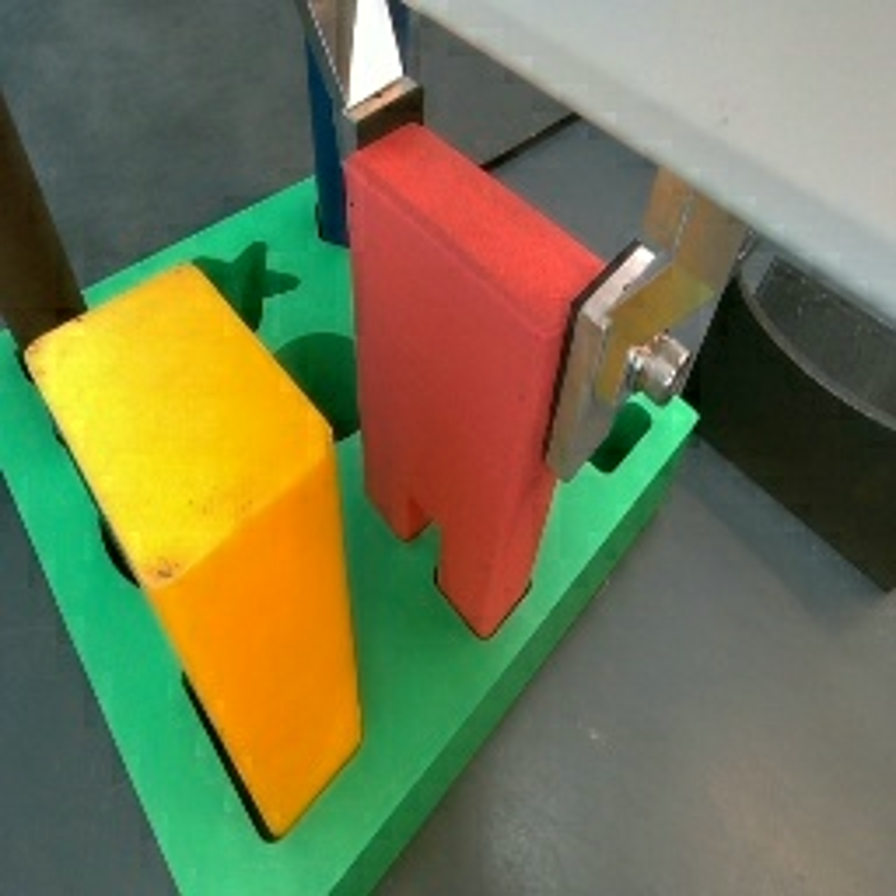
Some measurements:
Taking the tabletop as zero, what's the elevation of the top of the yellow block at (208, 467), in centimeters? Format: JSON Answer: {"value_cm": 15.0}
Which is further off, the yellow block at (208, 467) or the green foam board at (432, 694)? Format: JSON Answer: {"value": "green foam board"}
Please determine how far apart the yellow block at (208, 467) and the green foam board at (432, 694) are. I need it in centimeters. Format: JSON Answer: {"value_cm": 10.9}
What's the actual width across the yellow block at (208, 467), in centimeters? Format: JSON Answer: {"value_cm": 3.1}
